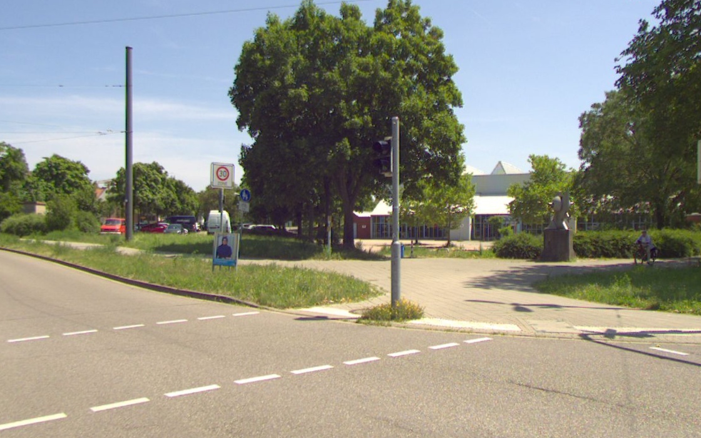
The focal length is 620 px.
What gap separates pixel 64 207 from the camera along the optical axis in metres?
51.9

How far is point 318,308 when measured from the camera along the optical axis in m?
11.1

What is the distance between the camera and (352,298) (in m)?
12.8

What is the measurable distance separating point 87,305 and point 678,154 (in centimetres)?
2149

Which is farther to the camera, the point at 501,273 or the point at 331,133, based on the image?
the point at 331,133

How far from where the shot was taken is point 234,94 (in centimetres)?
3247

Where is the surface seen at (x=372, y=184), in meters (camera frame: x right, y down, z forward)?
(1.15, -1.76, 33.66)

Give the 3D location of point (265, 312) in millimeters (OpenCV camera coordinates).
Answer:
(-1468, 1552, 10637)

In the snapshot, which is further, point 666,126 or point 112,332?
point 666,126

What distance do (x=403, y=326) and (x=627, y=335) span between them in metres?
3.12

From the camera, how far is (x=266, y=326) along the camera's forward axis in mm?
9289

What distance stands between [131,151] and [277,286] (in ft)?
86.9

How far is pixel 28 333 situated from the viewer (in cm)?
874

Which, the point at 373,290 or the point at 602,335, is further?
the point at 373,290

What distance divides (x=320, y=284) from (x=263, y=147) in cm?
1591

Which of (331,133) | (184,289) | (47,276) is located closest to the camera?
(184,289)

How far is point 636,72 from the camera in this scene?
2453cm

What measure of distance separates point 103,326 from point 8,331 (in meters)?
1.33

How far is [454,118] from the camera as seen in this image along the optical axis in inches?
1245

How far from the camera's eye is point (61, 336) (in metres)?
8.45

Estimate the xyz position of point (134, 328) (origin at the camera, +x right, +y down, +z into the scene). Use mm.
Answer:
(-3202, 1556, 9066)

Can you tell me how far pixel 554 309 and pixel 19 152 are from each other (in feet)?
244

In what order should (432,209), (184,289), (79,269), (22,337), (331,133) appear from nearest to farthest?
(22,337), (184,289), (79,269), (331,133), (432,209)
